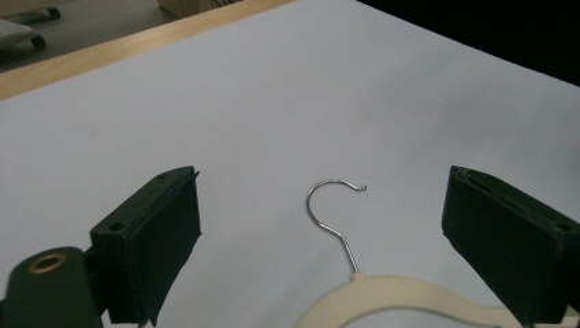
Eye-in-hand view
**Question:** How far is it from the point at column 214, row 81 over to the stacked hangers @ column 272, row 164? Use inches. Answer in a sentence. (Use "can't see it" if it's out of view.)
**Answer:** can't see it

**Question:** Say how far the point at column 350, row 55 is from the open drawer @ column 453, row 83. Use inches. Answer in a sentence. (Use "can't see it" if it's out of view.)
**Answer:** can't see it

